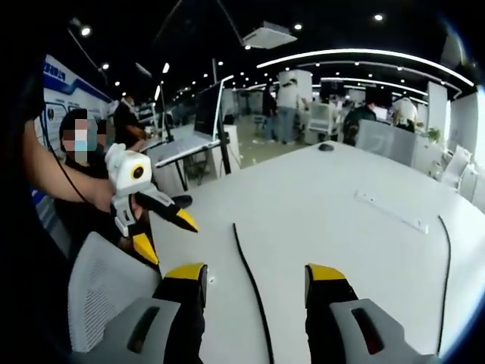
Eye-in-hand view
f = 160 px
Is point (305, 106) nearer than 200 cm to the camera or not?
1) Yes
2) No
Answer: 2)
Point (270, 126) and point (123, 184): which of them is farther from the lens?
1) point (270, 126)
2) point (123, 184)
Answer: 1)
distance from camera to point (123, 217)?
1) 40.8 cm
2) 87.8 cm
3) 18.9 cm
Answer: 3)
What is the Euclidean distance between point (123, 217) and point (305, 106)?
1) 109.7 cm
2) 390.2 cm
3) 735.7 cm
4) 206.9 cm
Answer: 2)
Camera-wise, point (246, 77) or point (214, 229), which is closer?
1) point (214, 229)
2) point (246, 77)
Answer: 1)
